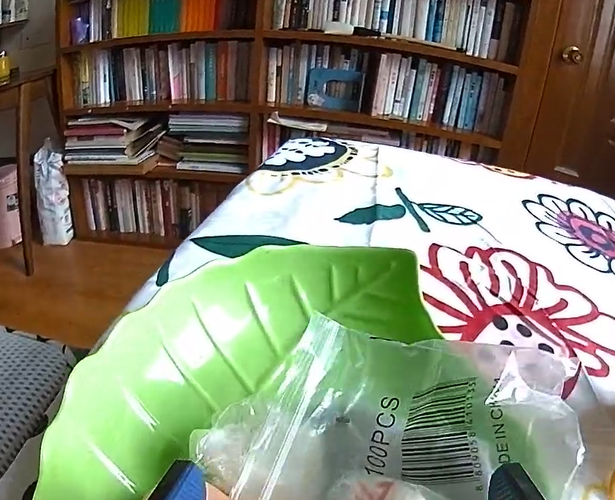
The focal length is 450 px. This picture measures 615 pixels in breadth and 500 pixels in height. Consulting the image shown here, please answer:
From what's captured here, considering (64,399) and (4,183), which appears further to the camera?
(4,183)

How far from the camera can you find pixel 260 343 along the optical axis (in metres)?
0.22

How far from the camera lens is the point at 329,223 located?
0.35 meters

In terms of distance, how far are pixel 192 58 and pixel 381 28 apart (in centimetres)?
62.8

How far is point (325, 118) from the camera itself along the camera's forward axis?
1.41 metres

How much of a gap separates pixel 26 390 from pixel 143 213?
3.978 feet

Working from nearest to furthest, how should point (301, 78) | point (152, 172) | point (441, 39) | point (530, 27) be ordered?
1. point (530, 27)
2. point (441, 39)
3. point (301, 78)
4. point (152, 172)

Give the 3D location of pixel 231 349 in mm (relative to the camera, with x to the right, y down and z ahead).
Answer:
(-37, 47, 211)

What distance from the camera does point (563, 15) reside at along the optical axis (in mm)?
1232

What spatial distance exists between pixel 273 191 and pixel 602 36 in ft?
5.02

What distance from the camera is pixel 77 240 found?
1.77 meters

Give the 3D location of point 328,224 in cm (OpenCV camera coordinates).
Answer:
(1.6, -2.0, 34.9)

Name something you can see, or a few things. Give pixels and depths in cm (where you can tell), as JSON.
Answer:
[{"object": "green leaf-shaped dish", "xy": [168, 377], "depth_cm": 18.2}, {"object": "desk", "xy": [490, 214], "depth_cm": 38.9}, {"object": "clear plastic bag", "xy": [403, 426]}]

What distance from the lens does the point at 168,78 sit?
148.0 centimetres

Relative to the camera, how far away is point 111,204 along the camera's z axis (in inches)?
68.03

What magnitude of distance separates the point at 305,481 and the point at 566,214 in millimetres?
412

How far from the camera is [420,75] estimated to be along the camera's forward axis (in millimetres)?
1327

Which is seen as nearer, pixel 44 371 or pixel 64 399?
pixel 64 399
